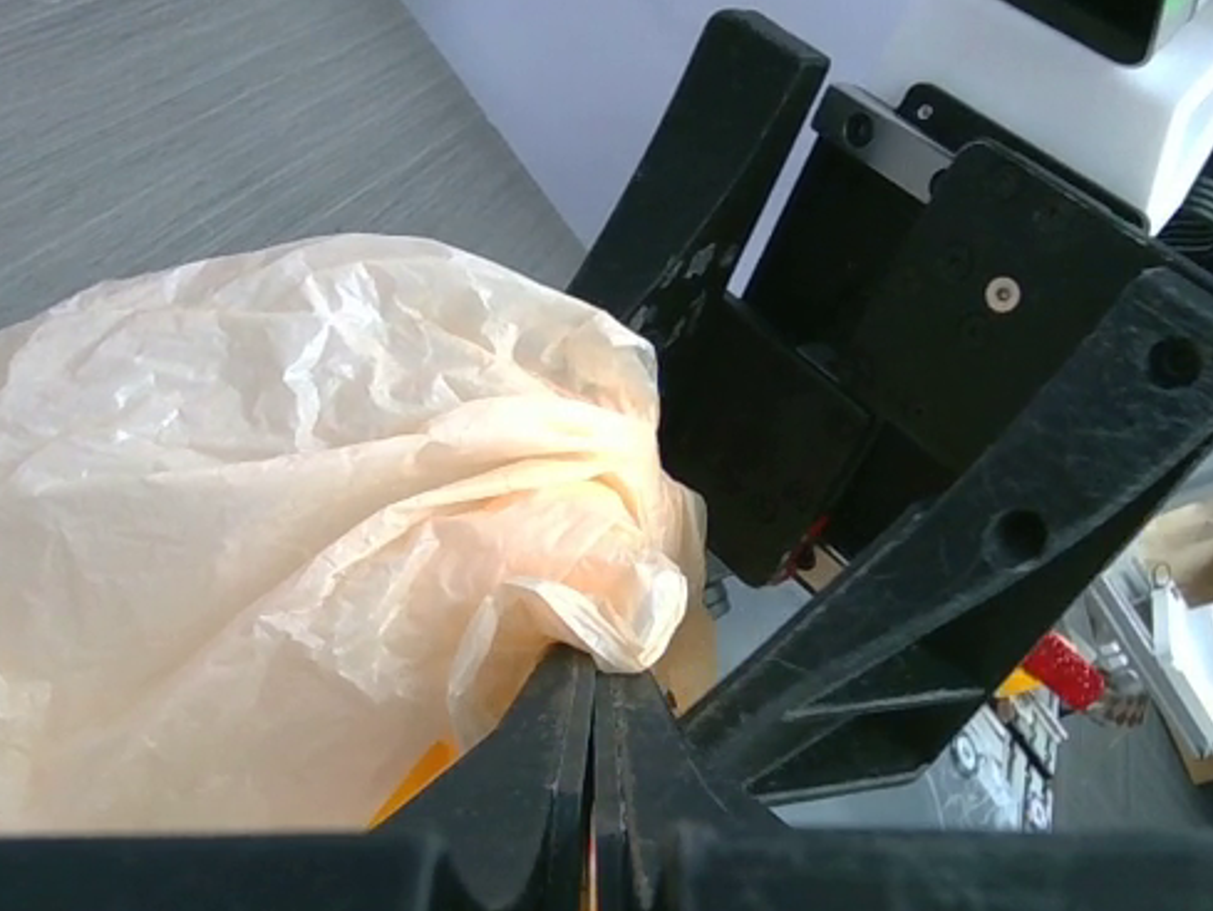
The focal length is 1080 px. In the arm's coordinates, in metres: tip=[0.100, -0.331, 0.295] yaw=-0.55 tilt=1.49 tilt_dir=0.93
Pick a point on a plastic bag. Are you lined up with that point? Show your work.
Plastic bag: pixel (194, 562)
Spot straight below the gripper: (584, 671)
Offset right in the picture: about -0.048 m
Offset up in the picture: about 0.006 m
Picture right, in the arm's axes = (cos(yaw), sin(yaw)) = (cos(-0.55), sin(-0.55)) = (0.853, -0.523)
Picture up, in the arm's axes = (-sin(yaw), cos(yaw)) = (0.523, 0.853)
Move = offset right * picture right + offset up * picture up = -0.048 * (0.853, -0.523) + 0.006 * (0.523, 0.853) = (-0.038, 0.030) m
New position = tip + move = (0.100, -0.331) + (-0.038, 0.030) = (0.062, -0.301) m
Distance to move = sqrt((-0.038)^2 + 0.030^2) = 0.048 m
Lined up (within 0.02 m)? 0.048 >= 0.02, so no
